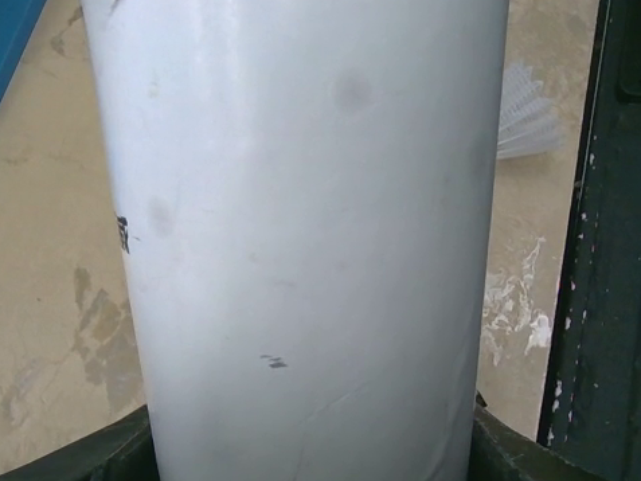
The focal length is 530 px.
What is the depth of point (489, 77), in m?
0.071
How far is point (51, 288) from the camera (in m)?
0.387
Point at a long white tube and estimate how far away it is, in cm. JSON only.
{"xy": [303, 126], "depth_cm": 6.1}
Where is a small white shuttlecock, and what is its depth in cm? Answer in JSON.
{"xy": [528, 130], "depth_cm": 31.6}
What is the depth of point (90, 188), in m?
0.409
